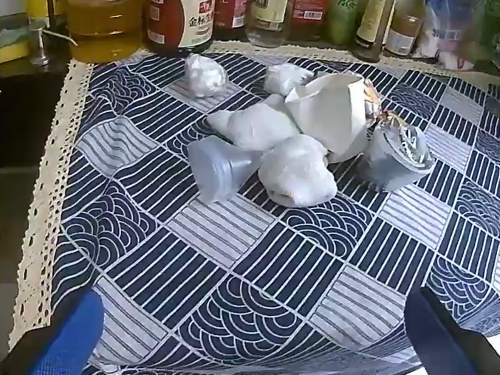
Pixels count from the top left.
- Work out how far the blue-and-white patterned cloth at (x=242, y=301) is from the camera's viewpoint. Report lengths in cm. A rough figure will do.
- ~29 centimeters
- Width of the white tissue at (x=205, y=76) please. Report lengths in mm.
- ~49 millimeters
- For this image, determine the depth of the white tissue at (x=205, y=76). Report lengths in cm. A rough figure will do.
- ~43 centimeters
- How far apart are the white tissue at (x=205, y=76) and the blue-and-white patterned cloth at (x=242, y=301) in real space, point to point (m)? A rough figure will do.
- ~0.27 meters
